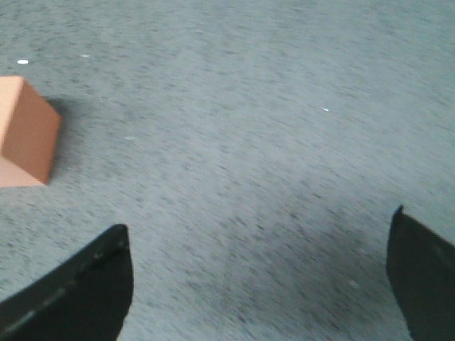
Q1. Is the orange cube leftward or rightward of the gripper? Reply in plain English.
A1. Left, as far as I can tell.

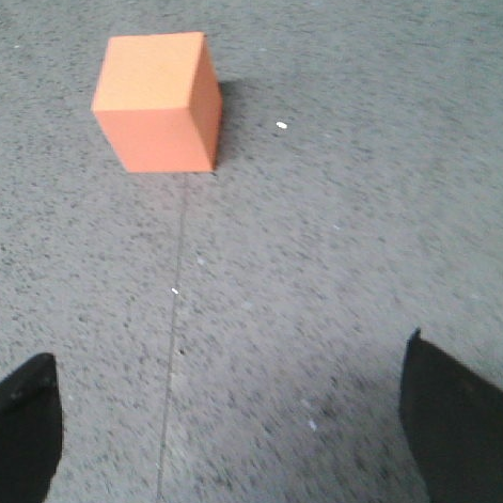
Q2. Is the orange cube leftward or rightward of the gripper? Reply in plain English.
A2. Left, as far as I can tell.

